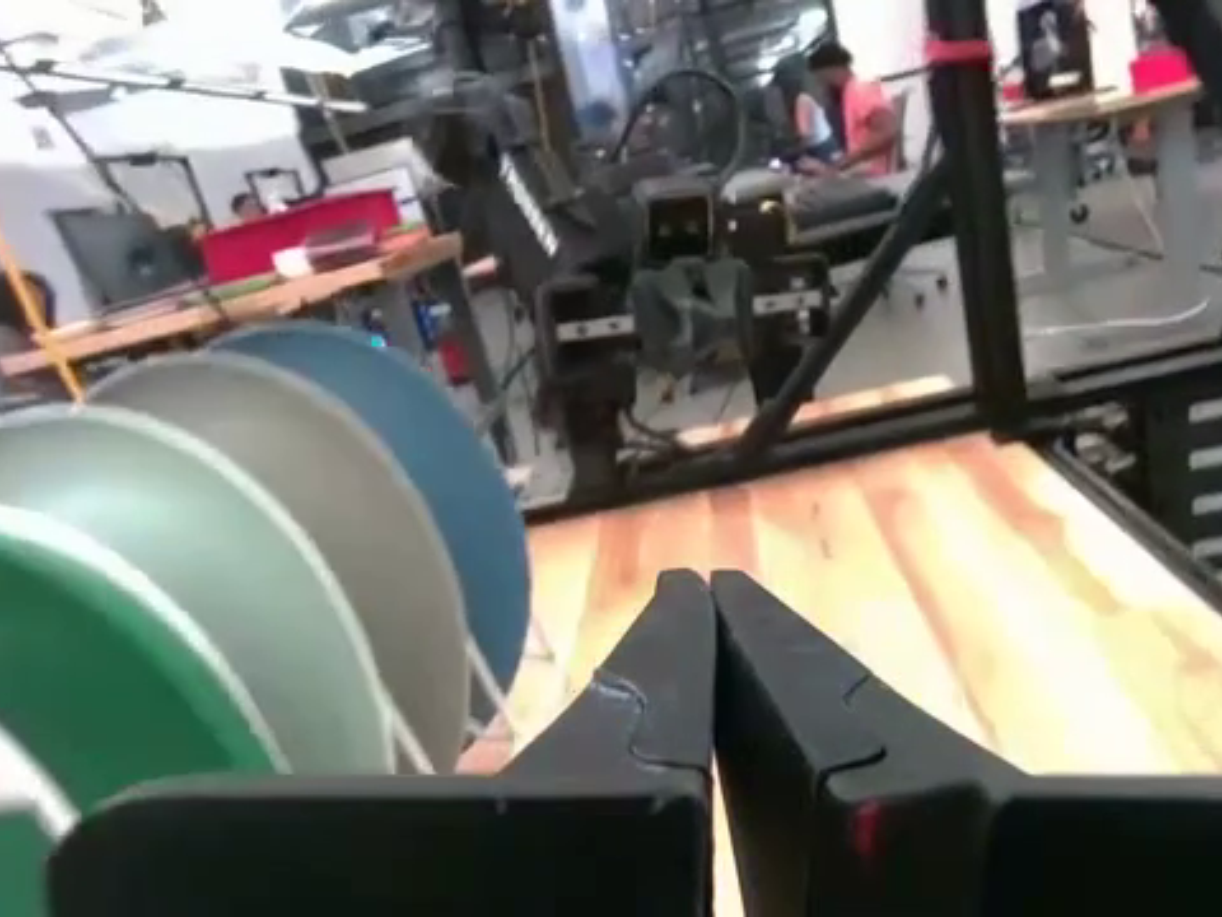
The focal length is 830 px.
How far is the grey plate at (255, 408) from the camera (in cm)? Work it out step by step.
True span: about 18.9 cm
Edges: (177, 356), (464, 663)
Span in the image = sqrt((464 - 177)^2 + (663 - 356)^2) = 420 px
Depth = focal length * true span / span in the image = 830 * 18.9 / 420 = 37.3 cm
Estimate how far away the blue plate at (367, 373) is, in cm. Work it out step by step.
True span: about 19.4 cm
Edges: (287, 321), (528, 604)
Span in the image = sqrt((528 - 287)^2 + (604 - 321)^2) = 372 px
Depth = focal length * true span / span in the image = 830 * 19.4 / 372 = 43.3 cm
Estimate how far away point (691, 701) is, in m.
0.069
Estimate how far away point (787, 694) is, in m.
0.075
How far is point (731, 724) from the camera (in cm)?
9.2
